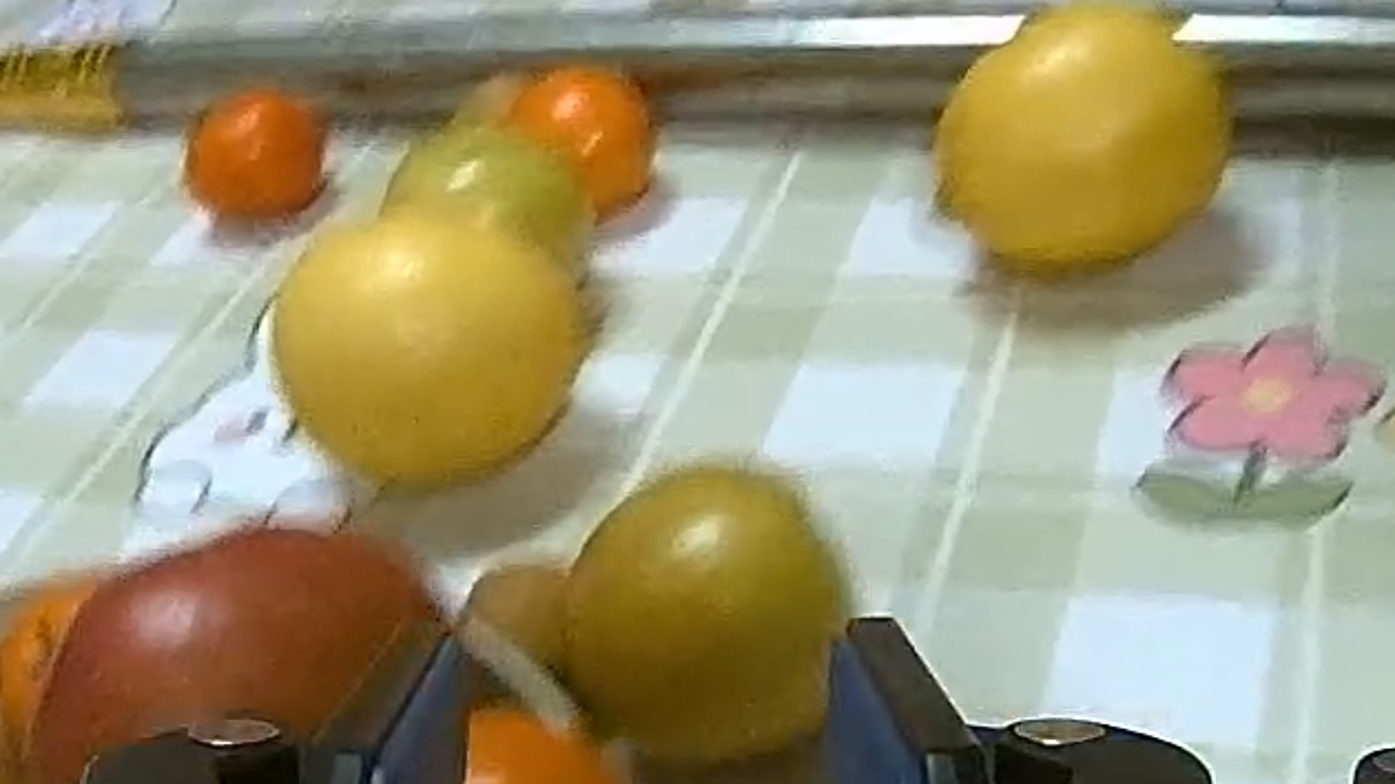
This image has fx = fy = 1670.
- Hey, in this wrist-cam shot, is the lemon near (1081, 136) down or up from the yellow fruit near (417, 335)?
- up
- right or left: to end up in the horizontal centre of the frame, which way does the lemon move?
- left
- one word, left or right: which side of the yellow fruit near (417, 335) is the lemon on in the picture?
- right
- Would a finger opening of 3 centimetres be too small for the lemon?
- yes
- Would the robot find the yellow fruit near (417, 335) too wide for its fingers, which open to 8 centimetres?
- no
